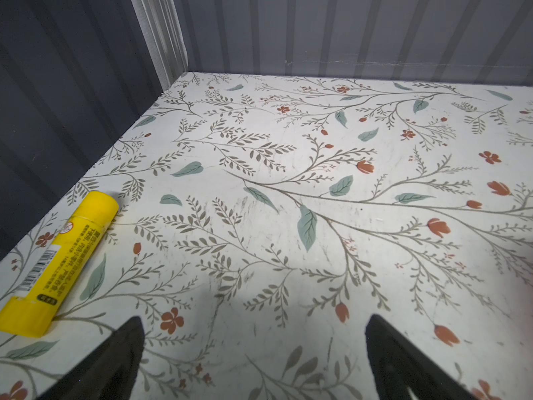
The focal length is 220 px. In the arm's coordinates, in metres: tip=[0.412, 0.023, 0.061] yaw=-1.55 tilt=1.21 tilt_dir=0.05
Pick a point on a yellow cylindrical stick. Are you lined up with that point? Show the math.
Yellow cylindrical stick: pixel (26, 315)
Going straight down, the gripper lands at: (258, 354)
Offset right in the image ≈ -0.135 m
Offset up in the image ≈ 0.018 m
Image right, in the arm's axes = (cos(yaw), sin(yaw)) = (cos(-1.55), sin(-1.55)) = (0.021, -1.000)
Image up, in the arm's axes = (-sin(yaw), cos(yaw)) = (1.000, 0.021)
Move = offset right × image right + offset up × image up = -0.135 × (0.021, -1.000) + 0.018 × (1.000, 0.021) = (0.015, 0.135) m
Target = tip + move = (0.412, 0.023) + (0.015, 0.135) = (0.427, 0.158) m
Distance to move = √(0.015² + 0.135²) = 0.136 m
Lined up (within 0.02 m)? 0.136 ≥ 0.02, so no
